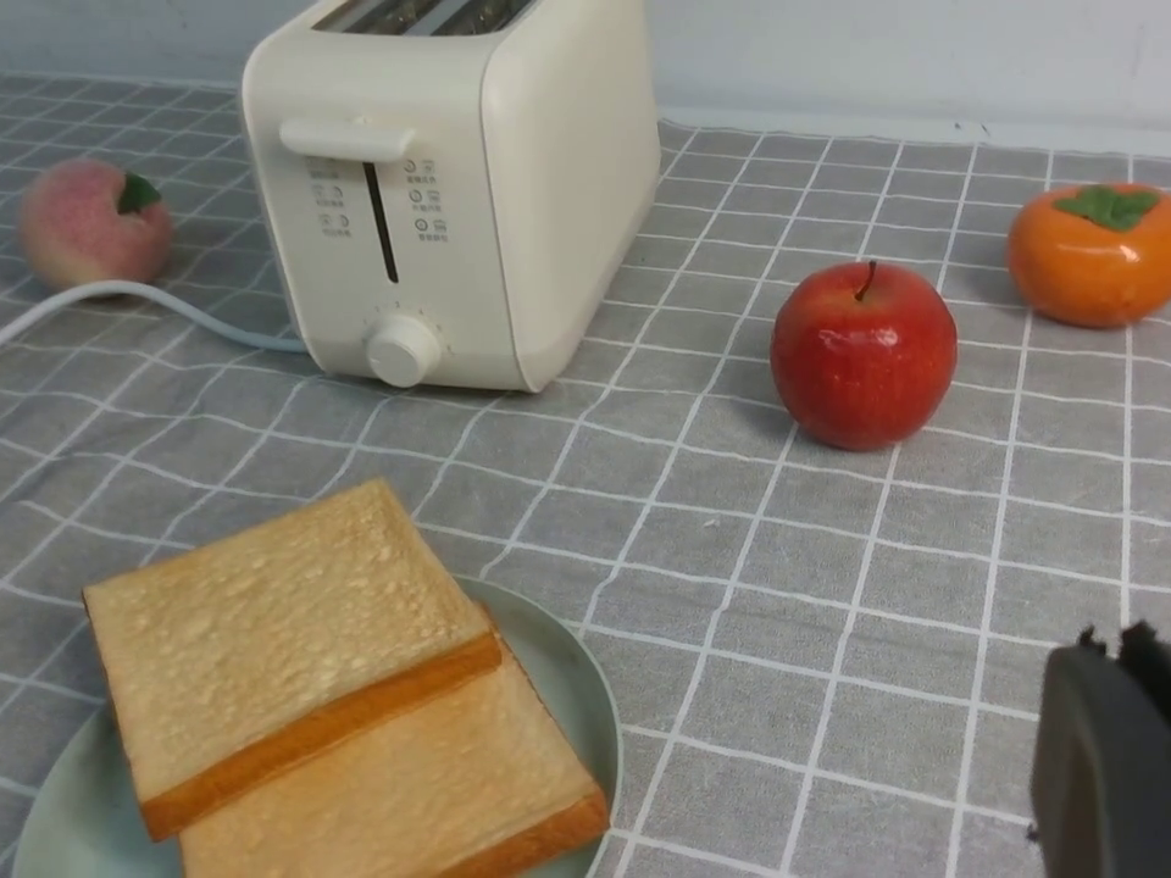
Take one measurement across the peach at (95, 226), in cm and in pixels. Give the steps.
Real size: about 6.9 cm
Opposite edges: (89, 158), (100, 279)
Size in the image = sqrt((100 - 89)^2 + (279 - 158)^2) = 121 px
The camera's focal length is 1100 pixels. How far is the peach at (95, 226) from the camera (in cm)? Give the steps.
Depth = focal length * real size / size in the image = 1100 * 6.9 / 121 = 62.7 cm
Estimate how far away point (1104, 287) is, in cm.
53.1
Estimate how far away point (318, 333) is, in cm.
51.7
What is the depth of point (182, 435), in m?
0.53
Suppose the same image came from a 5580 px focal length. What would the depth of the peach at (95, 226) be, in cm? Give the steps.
Depth = focal length * real size / size in the image = 5580 * 6.9 / 121 = 318.2 cm
